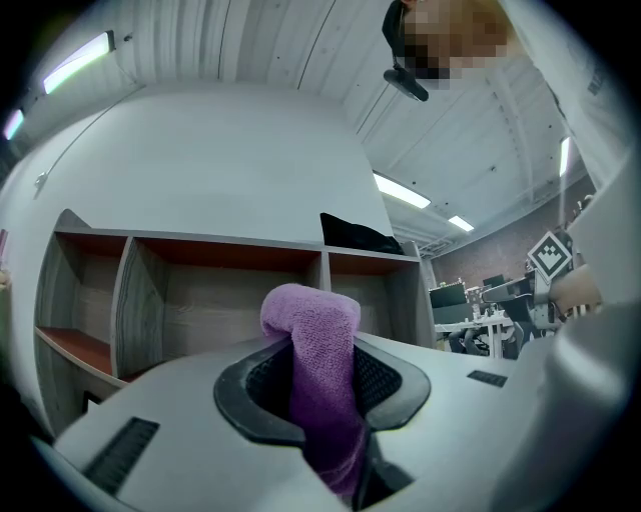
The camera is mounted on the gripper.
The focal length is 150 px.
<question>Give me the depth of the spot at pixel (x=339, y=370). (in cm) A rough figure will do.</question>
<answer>Depth: 8 centimetres.</answer>
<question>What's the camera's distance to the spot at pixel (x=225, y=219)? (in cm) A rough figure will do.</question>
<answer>Depth: 33 centimetres.</answer>
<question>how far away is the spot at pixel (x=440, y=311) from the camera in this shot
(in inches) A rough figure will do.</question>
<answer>73 inches from the camera.</answer>
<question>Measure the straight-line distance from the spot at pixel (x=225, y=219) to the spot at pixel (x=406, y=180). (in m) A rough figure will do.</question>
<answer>Looks like 2.58 metres.</answer>
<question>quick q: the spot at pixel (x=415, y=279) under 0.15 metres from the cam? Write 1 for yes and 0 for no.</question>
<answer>0</answer>
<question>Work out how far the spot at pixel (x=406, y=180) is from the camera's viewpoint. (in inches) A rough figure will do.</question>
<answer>The camera is 81 inches from the spot at pixel (x=406, y=180).</answer>
